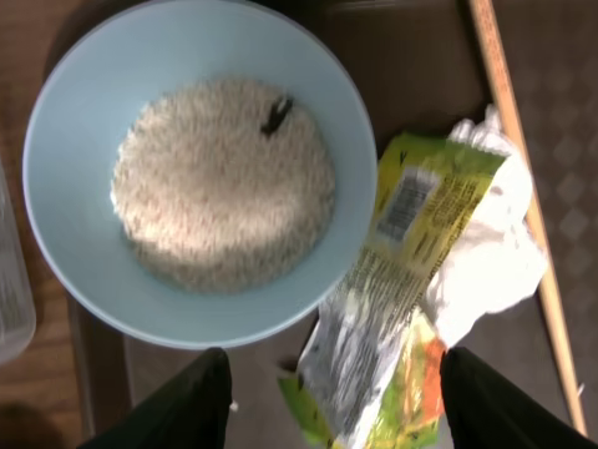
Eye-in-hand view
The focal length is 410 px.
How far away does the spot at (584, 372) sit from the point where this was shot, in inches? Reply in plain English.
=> The estimated depth of the spot at (584, 372) from the camera is 7.2 inches.
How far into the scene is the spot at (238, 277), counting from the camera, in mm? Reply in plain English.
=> Relative to the camera, the spot at (238, 277) sits at a depth of 180 millimeters.
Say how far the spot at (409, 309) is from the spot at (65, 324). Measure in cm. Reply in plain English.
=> The spot at (409, 309) and the spot at (65, 324) are 15.8 centimeters apart.
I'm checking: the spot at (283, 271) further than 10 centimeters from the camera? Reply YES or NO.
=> YES
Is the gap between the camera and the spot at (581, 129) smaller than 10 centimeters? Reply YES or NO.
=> NO
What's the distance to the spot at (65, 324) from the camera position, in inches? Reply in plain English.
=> The spot at (65, 324) is at a depth of 7.8 inches.
